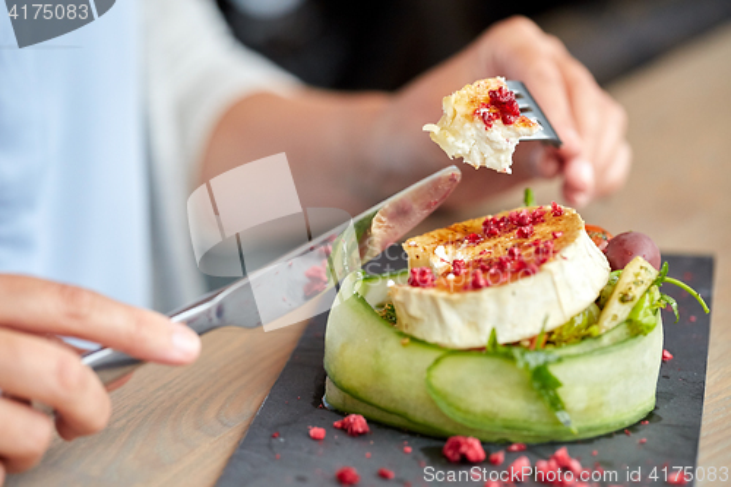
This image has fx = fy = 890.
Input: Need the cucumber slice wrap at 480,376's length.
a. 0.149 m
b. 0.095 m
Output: b. 0.095 m
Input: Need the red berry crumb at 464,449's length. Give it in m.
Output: 0.011 m
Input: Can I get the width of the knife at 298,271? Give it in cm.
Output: 2.0 cm
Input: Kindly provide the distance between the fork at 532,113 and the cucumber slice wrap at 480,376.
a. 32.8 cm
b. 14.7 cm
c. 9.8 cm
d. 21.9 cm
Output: c. 9.8 cm
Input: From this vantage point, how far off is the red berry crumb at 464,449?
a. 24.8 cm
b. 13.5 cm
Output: a. 24.8 cm
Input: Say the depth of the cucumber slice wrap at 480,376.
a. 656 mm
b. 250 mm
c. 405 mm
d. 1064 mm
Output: b. 250 mm
